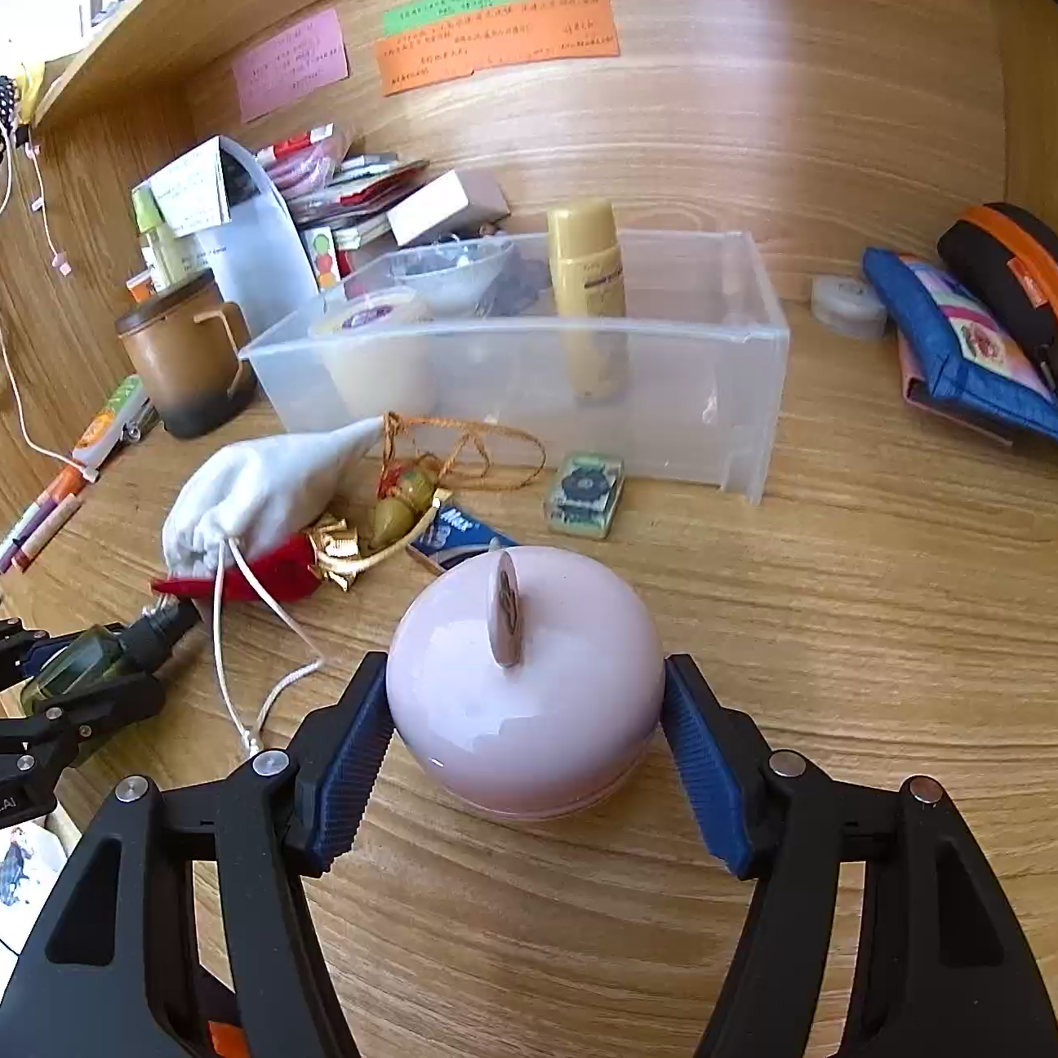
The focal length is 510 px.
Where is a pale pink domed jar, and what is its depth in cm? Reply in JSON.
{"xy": [526, 665], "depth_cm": 8.7}
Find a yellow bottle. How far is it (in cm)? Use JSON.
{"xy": [584, 260], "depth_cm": 20.2}
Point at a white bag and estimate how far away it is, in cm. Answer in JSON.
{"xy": [254, 492], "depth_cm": 16.5}
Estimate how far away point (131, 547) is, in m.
0.244
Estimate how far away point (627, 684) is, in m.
0.090
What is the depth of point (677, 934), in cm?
9.4
